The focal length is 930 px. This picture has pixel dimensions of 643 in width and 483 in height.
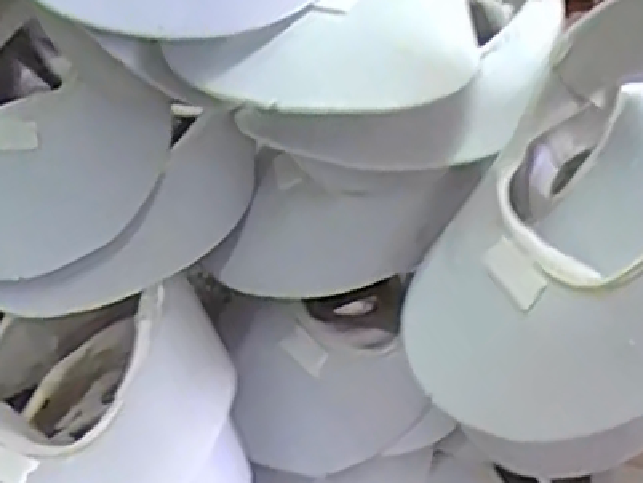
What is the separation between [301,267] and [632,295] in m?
0.14

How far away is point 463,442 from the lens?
1.447 feet

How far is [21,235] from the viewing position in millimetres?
414

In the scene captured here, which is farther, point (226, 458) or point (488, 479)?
point (488, 479)

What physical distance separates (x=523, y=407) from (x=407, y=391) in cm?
11.3

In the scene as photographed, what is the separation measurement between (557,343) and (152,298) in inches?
5.87

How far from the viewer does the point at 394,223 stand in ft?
1.17

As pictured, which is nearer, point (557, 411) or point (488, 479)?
point (557, 411)

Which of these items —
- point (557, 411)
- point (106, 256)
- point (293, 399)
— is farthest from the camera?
point (293, 399)

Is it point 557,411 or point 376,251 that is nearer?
point 557,411

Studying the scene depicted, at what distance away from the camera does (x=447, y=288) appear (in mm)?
321

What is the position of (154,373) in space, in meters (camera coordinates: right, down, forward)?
(-0.060, 0.047, 0.336)

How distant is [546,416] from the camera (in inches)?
11.33

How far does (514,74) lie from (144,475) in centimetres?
20.1

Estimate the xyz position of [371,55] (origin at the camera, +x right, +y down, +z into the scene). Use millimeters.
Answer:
(17, -63, 318)

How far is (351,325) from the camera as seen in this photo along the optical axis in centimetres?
40.2

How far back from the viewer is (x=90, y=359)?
0.38 metres

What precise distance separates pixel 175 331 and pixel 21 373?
0.09 m

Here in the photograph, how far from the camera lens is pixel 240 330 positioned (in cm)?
41.8

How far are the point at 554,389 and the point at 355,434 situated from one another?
0.13 metres

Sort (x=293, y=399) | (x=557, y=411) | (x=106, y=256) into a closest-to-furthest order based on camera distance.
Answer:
(x=557, y=411) → (x=106, y=256) → (x=293, y=399)

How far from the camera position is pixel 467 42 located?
34.0 centimetres

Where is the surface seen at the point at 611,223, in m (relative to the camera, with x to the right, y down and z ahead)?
(0.107, -0.007, 0.338)
